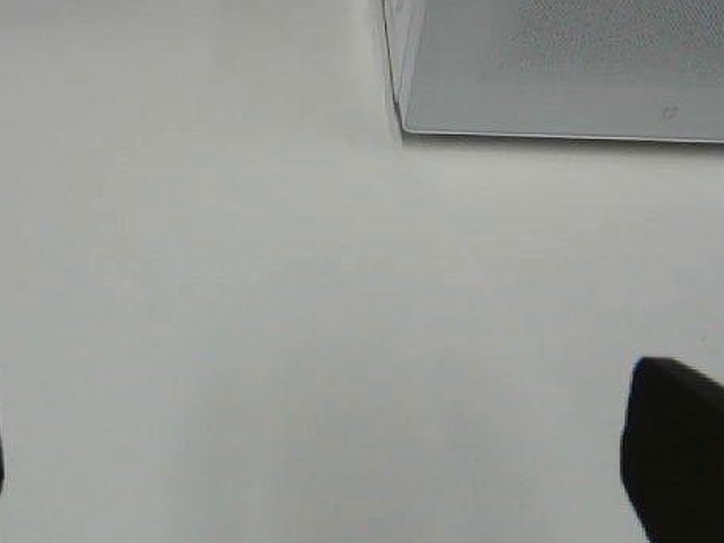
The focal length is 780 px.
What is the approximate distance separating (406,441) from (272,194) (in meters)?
0.168

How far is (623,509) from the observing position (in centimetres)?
35.0

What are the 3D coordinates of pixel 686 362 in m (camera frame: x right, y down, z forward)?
(0.157, 0.043, 0.396)

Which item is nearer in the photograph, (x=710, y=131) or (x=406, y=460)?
(x=406, y=460)

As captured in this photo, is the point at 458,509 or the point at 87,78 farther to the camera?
the point at 87,78

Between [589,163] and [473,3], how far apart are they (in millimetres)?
134

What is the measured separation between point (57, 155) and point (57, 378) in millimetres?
159

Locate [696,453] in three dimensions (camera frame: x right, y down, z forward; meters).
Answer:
(0.043, 0.023, 0.107)

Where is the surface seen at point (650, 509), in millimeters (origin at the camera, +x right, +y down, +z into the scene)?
(42, 34, 120)

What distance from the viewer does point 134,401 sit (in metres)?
0.363

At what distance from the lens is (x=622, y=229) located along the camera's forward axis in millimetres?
450

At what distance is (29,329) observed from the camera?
1.256 ft

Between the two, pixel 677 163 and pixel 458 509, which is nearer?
pixel 458 509

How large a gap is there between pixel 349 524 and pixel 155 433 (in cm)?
9.5

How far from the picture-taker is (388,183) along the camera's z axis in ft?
1.525

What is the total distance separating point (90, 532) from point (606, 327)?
26.0 cm

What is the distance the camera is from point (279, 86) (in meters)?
0.516

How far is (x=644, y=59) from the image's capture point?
439 mm

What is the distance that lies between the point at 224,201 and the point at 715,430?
37.0 cm

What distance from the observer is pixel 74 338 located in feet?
1.252

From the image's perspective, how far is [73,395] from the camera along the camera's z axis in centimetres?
36.3
